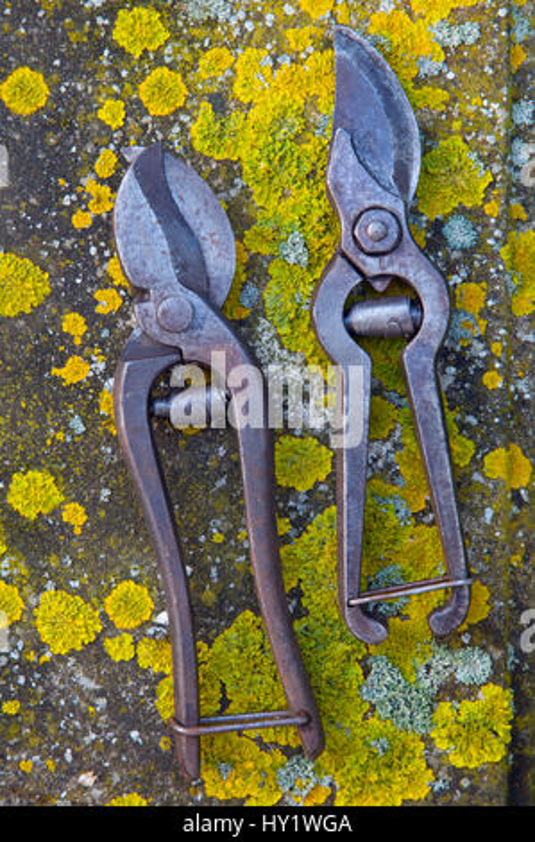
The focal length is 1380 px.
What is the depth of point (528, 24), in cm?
49.4
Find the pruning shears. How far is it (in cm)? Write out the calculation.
Pixel: (174, 337)
Edges: (152, 149), (238, 730)
Apparent size = sqrt((238 - 152)^2 + (730 - 149)^2) = 587 px
Physical size: about 19.4 cm
Distance = focal length * physical size / apparent size = 1380 * 19.4 / 587 = 45.6 cm
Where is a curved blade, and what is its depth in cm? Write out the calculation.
Pixel: (376, 115)
Edges: (342, 27), (408, 201)
Apparent size = sqrt((408 - 342)^2 + (201 - 27)^2) = 186 px
Physical size: about 6.3 cm
Distance = focal length * physical size / apparent size = 1380 * 6.3 / 186 = 46.7 cm
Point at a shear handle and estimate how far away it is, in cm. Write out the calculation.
Pixel: (260, 507)
Edges: (206, 303), (314, 755)
Apparent size = sqrt((314 - 206)^2 + (755 - 303)^2) = 465 px
Physical size: about 15.4 cm
Distance = focal length * physical size / apparent size = 1380 * 15.4 / 465 = 45.7 cm
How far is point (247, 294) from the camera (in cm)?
48.7
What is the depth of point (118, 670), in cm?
48.8
